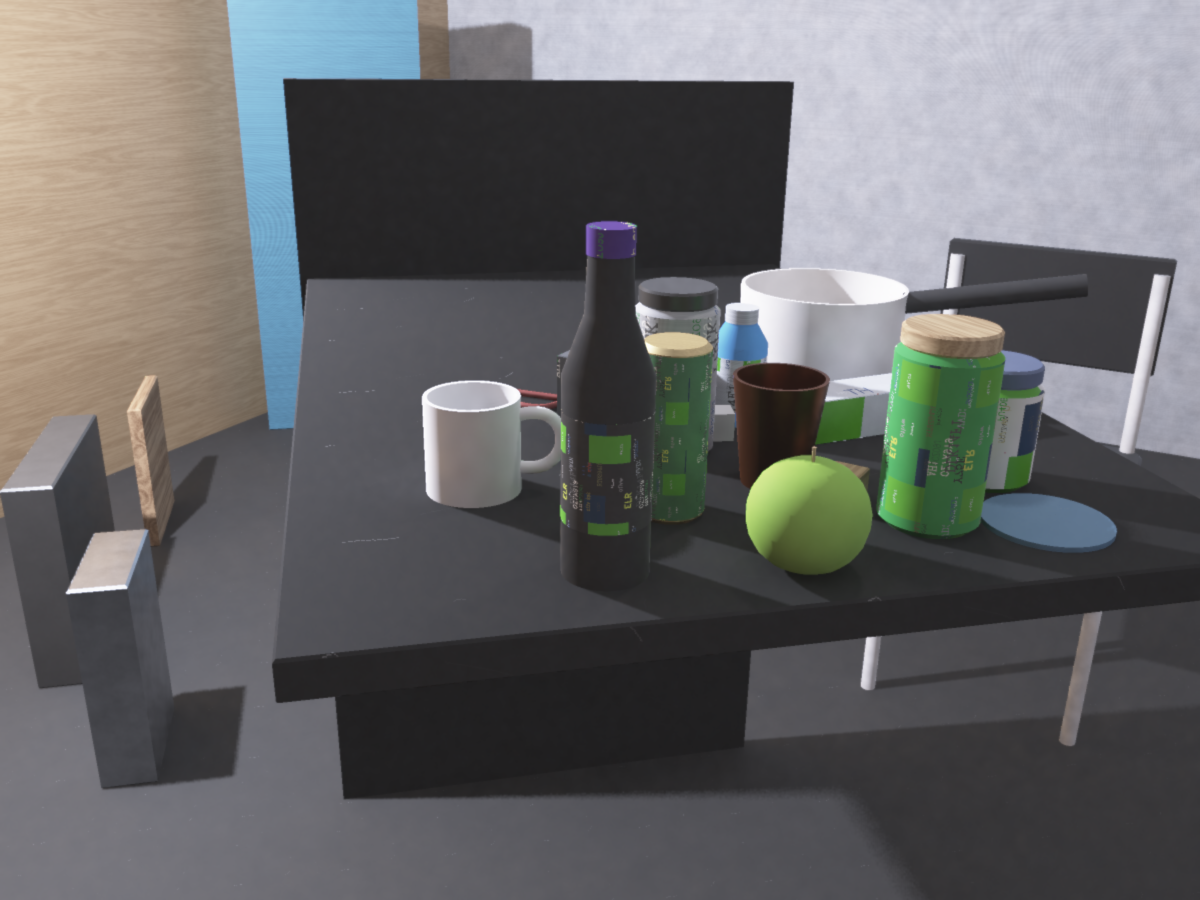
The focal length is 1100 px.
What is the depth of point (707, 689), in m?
1.972
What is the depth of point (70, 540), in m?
2.139
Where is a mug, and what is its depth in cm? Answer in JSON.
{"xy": [479, 443], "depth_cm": 81.4}
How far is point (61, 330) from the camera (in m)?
2.975
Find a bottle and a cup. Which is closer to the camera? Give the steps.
Bottle: at (607, 425), depth ~ 67.1 cm
Cup: at (776, 414), depth ~ 83.2 cm
Compare the depths: 67.1 < 83.2
Closer: bottle
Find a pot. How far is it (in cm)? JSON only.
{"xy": [866, 326], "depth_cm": 107.1}
